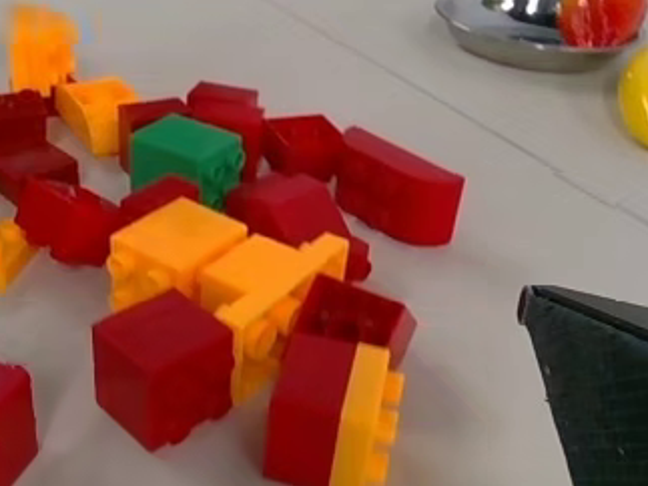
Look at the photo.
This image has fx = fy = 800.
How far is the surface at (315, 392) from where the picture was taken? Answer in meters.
0.208 m
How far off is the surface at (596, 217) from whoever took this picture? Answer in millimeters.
374 mm
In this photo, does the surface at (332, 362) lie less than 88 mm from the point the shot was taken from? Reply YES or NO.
NO
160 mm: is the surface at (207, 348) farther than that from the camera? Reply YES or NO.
YES
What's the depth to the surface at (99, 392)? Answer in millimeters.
230 mm
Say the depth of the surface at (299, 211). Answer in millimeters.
295 mm
